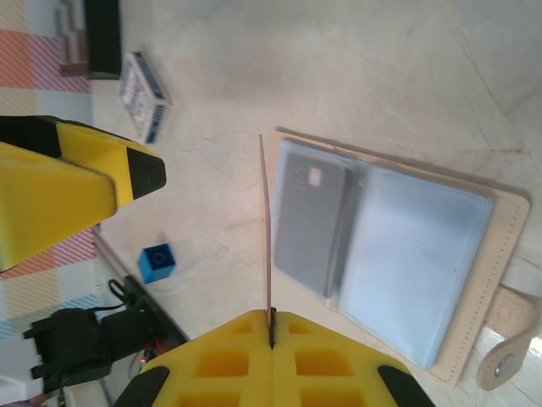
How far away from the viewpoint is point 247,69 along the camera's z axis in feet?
0.843

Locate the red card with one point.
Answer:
[267, 229]

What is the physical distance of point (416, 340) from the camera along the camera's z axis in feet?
0.583

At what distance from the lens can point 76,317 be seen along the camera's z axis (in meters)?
0.418

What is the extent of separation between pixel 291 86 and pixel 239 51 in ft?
0.220

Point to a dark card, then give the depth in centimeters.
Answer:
(309, 222), 22.0 centimeters

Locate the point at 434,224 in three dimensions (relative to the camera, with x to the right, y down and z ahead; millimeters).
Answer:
(81, 9, 159)

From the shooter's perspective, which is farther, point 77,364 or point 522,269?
point 77,364

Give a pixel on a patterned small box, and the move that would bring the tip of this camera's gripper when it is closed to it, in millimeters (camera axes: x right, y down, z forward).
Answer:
(144, 106), offset (-137, -144, 274)

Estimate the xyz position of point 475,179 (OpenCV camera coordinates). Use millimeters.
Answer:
(95, -12, 151)

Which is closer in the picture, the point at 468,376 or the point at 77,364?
the point at 468,376

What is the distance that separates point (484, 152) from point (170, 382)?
0.154m

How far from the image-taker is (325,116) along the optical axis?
0.683ft

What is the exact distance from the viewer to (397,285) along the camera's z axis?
17.7cm

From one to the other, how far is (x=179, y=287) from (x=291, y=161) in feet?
0.849

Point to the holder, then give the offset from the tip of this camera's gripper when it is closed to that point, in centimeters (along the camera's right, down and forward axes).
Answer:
[474, 254], offset (9.5, -1.2, 6.0)

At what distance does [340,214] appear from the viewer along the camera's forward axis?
0.201 meters

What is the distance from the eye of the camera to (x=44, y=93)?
576mm

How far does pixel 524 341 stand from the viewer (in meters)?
0.130

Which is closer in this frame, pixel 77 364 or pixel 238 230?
pixel 238 230

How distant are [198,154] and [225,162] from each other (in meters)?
0.048
